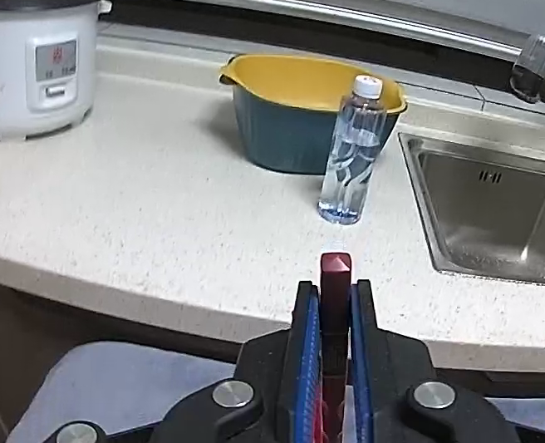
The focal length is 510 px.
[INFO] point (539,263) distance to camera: 95.0 centimeters
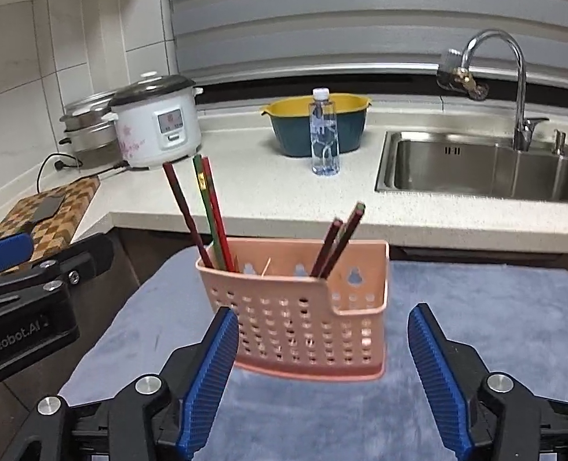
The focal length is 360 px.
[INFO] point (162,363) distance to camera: 42.9 centimeters
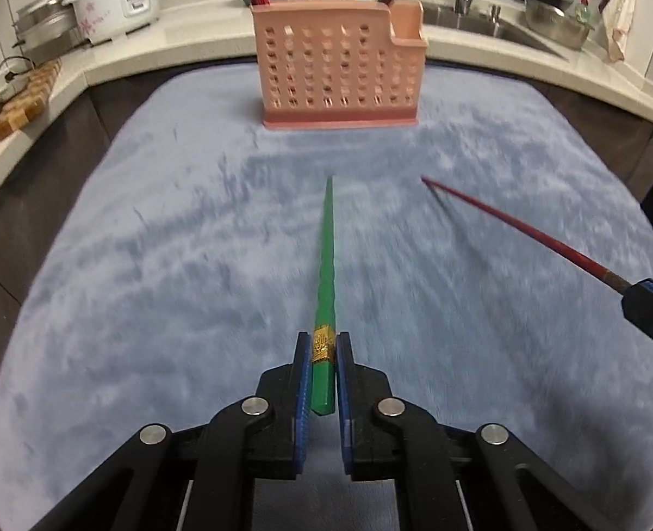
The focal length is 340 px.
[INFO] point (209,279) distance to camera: 23.2 centimeters
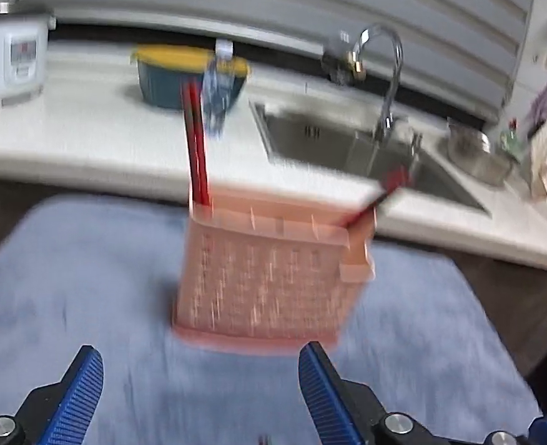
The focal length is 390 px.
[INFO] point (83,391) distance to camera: 9.2 centimeters
